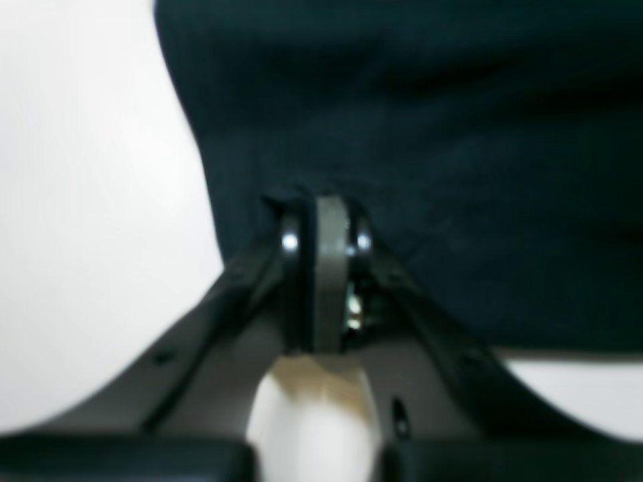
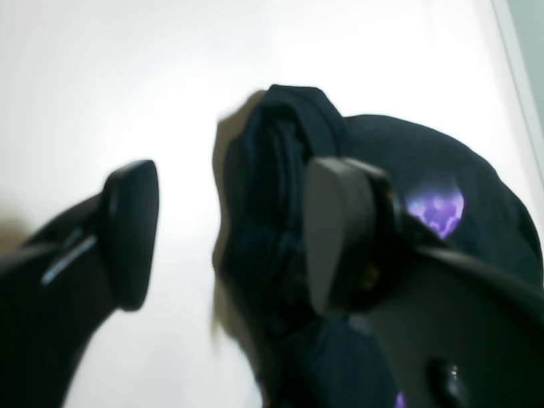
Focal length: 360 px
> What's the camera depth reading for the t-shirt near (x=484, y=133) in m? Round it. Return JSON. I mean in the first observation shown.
{"answer_m": 0.13}
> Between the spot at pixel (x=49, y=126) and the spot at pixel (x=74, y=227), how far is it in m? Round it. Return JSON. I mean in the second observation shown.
{"answer_m": 0.08}
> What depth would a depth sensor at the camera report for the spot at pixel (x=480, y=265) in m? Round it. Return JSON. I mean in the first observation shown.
{"answer_m": 0.12}
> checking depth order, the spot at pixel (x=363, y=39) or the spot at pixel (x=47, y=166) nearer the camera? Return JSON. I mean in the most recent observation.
{"answer": "spot at pixel (x=47, y=166)"}
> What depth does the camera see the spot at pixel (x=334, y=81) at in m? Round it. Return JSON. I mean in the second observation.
{"answer_m": 0.26}
